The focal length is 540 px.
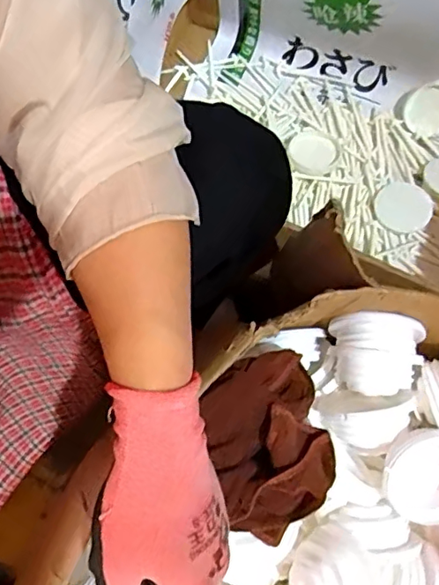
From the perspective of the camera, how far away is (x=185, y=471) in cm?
27.0

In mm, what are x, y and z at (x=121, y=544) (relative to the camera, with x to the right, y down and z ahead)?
(-49, 124, 262)

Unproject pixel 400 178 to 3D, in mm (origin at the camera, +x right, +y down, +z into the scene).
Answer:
(280, -181, 869)

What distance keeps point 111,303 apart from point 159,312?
0.03m

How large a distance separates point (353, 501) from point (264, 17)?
72.1cm

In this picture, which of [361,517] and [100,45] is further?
[361,517]

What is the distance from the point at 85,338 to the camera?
0.43 m

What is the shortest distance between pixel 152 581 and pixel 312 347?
260 millimetres

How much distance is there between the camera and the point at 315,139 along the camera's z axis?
862 millimetres

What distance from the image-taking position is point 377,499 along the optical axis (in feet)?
1.42

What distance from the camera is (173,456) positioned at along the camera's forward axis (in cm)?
26.7

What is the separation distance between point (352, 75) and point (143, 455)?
0.81 metres

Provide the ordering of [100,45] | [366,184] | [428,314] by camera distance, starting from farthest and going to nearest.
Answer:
[366,184] > [428,314] > [100,45]

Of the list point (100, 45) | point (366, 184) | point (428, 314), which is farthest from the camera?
point (366, 184)

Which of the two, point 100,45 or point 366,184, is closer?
point 100,45

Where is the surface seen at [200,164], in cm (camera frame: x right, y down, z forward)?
(-1.5, -9.2, 38.2)

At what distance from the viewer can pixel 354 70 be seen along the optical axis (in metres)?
0.89

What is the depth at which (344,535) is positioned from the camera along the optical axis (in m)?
0.42

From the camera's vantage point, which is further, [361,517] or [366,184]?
[366,184]

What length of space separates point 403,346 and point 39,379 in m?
0.33

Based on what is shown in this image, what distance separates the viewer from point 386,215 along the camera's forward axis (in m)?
0.84

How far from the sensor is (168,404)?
26.8cm

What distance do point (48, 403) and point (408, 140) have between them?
693 mm
